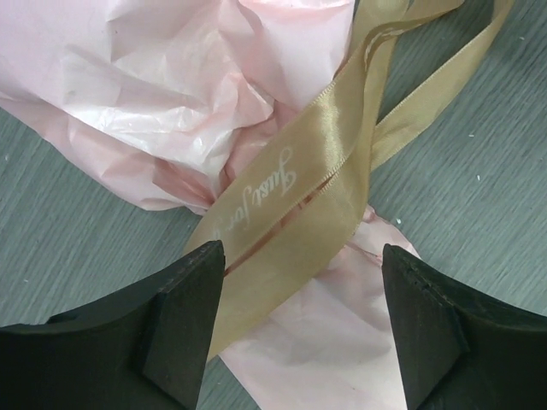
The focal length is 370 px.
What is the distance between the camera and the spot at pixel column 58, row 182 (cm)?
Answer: Roughly 23.9 cm.
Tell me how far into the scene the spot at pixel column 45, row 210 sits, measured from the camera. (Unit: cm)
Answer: It's about 24.2 cm away.
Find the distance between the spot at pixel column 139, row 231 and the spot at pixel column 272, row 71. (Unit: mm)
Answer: Around 137 mm.
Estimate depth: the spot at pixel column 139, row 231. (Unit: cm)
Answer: Roughly 23.2 cm.
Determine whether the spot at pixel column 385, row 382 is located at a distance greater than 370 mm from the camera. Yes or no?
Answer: No.
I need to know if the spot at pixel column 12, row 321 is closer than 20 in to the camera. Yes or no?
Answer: Yes.
